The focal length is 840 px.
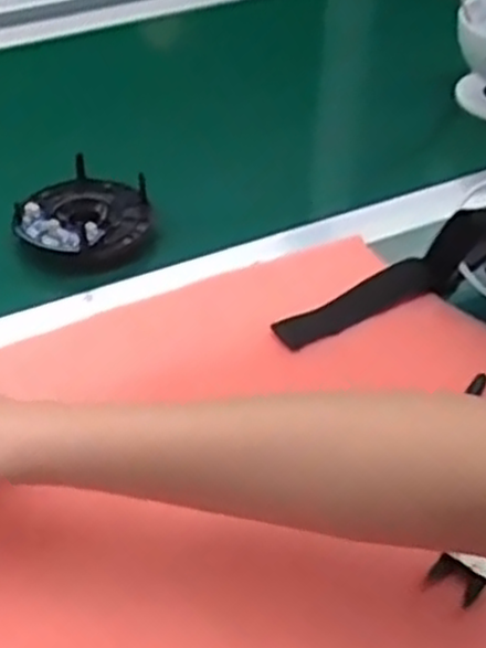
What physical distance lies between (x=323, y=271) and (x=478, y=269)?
101 millimetres

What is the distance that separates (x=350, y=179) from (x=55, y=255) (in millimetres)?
875

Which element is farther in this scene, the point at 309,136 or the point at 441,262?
the point at 309,136

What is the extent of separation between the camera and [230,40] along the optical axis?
1.328 meters

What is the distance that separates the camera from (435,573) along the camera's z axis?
1.334 feet

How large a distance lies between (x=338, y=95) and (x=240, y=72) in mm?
183

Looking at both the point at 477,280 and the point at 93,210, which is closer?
the point at 477,280

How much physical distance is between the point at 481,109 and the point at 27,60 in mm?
896

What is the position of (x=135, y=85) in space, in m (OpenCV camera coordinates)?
(-0.187, -0.407, 1.482)

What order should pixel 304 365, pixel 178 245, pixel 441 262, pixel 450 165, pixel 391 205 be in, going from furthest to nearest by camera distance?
pixel 178 245 > pixel 450 165 > pixel 391 205 > pixel 441 262 > pixel 304 365

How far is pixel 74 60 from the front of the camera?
4.788 feet

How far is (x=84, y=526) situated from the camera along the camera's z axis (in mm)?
418

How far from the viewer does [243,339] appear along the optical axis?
53.2 cm

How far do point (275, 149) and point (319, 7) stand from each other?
1.050 ft

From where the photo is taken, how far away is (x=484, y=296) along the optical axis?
570mm

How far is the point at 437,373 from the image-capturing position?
515 mm

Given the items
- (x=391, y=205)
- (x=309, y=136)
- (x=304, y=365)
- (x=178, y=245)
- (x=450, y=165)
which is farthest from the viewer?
(x=178, y=245)

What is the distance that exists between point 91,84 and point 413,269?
1.030 meters

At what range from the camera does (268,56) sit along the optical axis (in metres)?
1.305

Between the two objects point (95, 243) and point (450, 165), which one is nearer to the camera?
point (95, 243)

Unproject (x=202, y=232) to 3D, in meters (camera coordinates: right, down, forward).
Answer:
(-0.080, -0.176, 1.665)

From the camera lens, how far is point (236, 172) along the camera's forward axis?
1540 mm

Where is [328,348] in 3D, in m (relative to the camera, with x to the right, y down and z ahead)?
(0.053, 0.016, 0.530)
